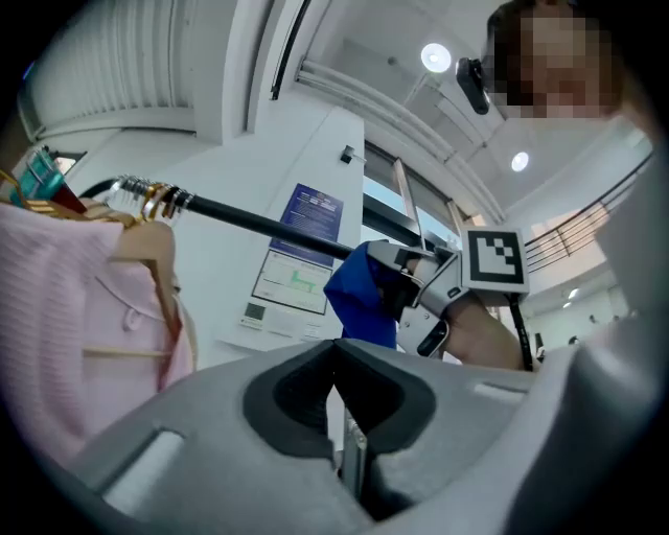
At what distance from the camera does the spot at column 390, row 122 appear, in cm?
214.1 cm

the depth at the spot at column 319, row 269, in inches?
27.1 in

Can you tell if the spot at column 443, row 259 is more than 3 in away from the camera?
yep

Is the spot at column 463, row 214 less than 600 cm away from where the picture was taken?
yep

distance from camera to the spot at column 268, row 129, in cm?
97.6 cm

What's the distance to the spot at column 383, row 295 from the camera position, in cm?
19.6 cm

